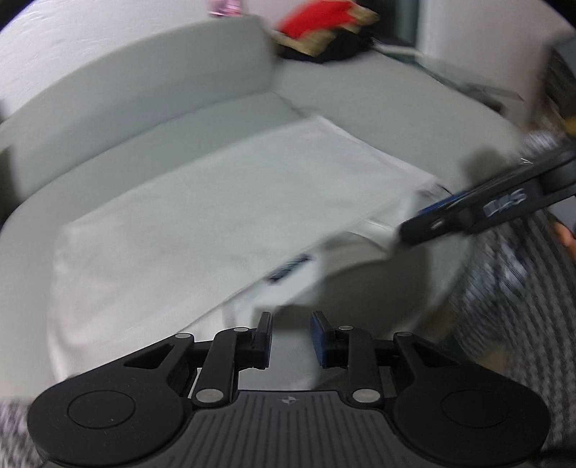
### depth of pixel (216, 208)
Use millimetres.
I'd estimate 287 mm.

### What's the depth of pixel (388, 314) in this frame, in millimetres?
I'd estimate 198 mm.

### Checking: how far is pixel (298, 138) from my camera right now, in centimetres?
Depth: 39.0 cm.

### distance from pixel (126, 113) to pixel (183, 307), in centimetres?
It's about 55.2 cm.

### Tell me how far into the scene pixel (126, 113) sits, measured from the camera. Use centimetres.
Estimated at 47.6 cm.

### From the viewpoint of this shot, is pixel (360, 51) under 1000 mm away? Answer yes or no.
yes

